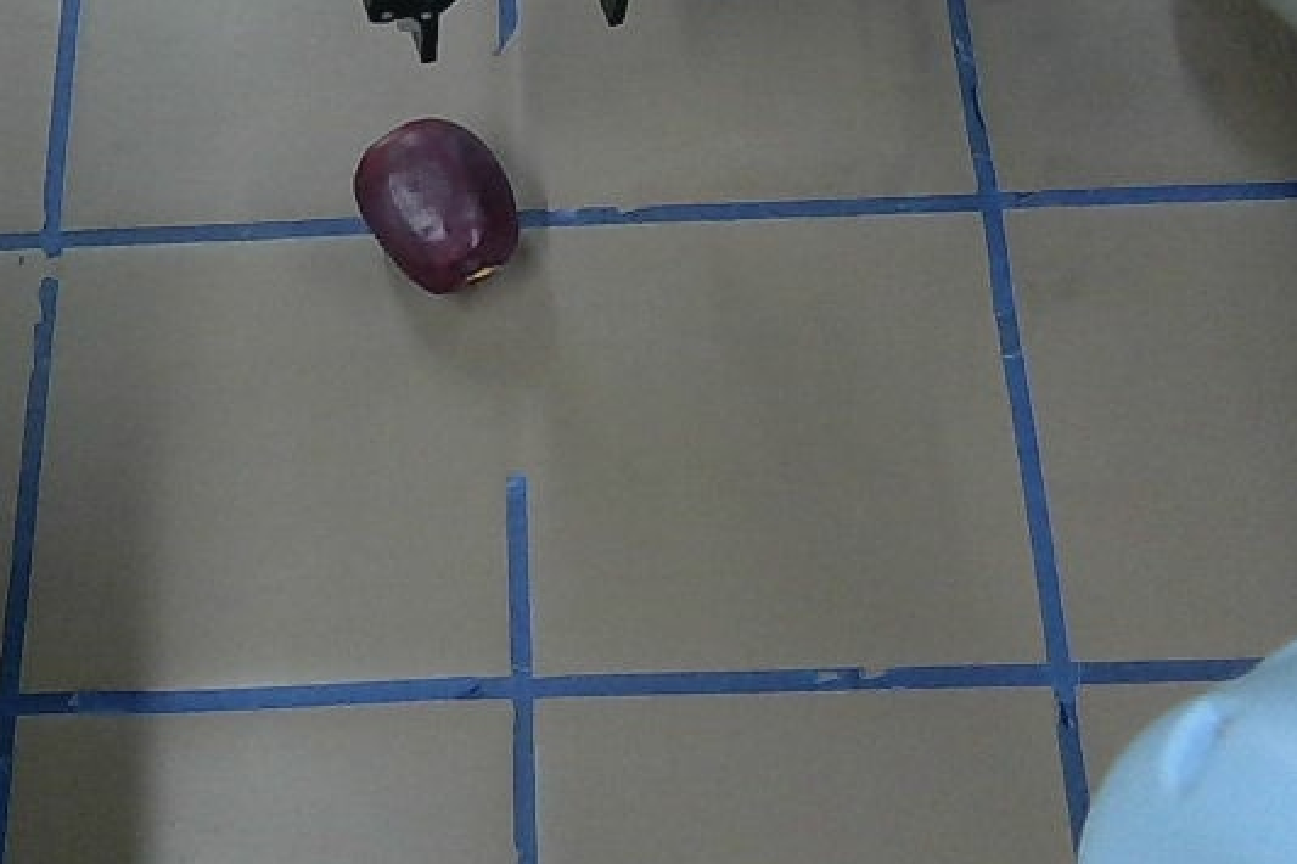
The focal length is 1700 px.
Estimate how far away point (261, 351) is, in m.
0.863
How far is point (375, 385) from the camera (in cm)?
85.1
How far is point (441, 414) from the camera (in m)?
0.841
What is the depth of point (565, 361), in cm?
84.6
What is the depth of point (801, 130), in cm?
89.8
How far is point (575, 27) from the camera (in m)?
0.930
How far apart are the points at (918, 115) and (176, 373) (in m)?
0.410
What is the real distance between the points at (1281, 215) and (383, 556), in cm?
48.5
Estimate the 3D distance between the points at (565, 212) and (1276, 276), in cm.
35.7
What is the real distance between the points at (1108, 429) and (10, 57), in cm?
60.9
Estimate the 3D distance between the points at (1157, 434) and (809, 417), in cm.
16.7
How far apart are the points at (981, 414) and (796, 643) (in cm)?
14.7
